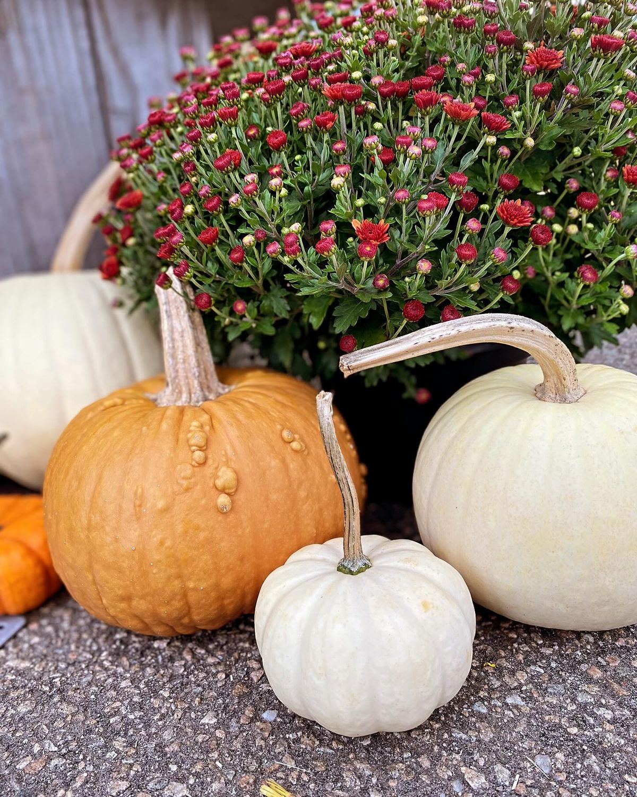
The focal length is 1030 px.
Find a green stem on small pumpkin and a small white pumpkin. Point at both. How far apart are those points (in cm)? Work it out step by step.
Green stem on small pumpkin: pixel (346, 491), depth ~ 52.6 cm
Small white pumpkin: pixel (364, 625), depth ~ 48.9 cm
Gap across the image ~ 6.1 cm
Depth gap = 52.6 - 48.9 = 3.7 cm
Distance = sqrt(gap across the image**2 + depth gap**2) = sqrt(6.1**2 + 3.7**2) = 7.1 cm
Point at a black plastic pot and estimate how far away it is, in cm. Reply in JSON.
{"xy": [407, 417], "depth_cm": 72.3}
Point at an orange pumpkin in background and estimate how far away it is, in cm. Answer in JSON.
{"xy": [188, 488], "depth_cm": 56.4}
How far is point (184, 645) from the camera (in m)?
0.601
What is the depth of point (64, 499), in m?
0.589
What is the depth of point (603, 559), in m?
0.528
